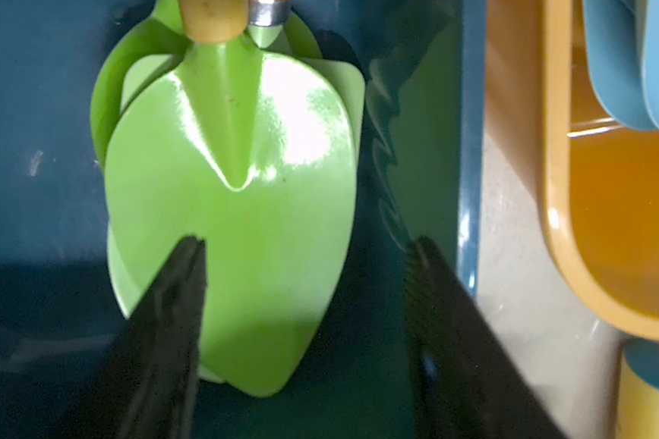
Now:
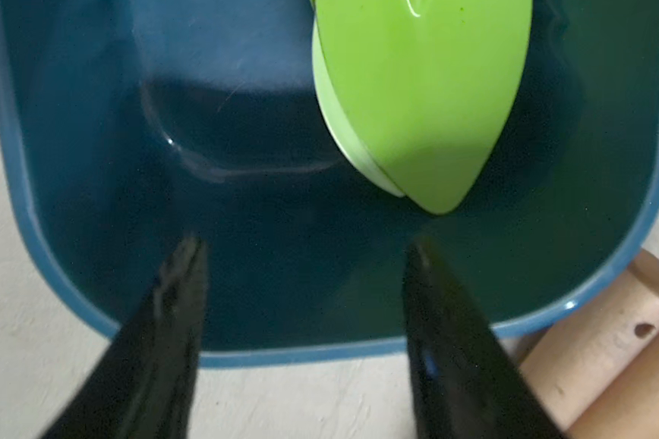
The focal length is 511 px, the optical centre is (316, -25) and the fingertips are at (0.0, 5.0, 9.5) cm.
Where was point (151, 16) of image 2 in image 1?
out of view
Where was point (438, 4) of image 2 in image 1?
[256, 179]
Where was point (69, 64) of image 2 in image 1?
out of view
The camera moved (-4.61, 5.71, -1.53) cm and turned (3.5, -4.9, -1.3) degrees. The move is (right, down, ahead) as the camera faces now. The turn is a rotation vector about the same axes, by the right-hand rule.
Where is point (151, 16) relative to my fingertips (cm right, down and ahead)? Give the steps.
Same point in image 1: out of view, so can't triangulate
Depth by eye ≈ 17.3 cm
Right of the camera = (x - centre x) × depth / focal length = (151 - 316) × 17.3 / 511 = -5.6 cm
Down from the camera = (y - centre y) × depth / focal length = (16 - (-25)) × 17.3 / 511 = 1.4 cm
Offset = (right, down, depth) - fingertips = (-5.6, 1.4, 17.3) - (0.0, 5.0, 9.5) = (-5.6, -3.6, 7.8) cm
Between the fingers? no
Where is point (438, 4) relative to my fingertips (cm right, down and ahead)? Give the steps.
Same point in image 1: (256, 179)
Lens distortion: small
Corrected for the turn = (256, 179) rotated by (-3.5, 4.9, 1.3) degrees = (294, 214)
Shift in y = 214 - 4 = 210 px
Pixels from centre = 214 - (-25) = 239 px
Depth = (focal length × move down - pixels from centre × move ahead) / shift = (511 × 5.71 - 239 × (-1.53)) / 210 = (2917.81 - (-365.67)) / 210 = 3283.48 / 210 = 15.6 cm
Right of the camera = (x - centre x) × depth / focal length = (438 - 316) × 15.6 / 511 = 3.7 cm
Down from the camera = (y - centre y) × depth / focal length = (4 - (-25)) × 15.6 / 511 = 0.9 cm
Offset = (right, down, depth) - fingertips = (3.7, 0.9, 15.6) - (0.0, 5.0, 9.5) = (3.7, -4.1, 6.1) cm
Between the fingers? no
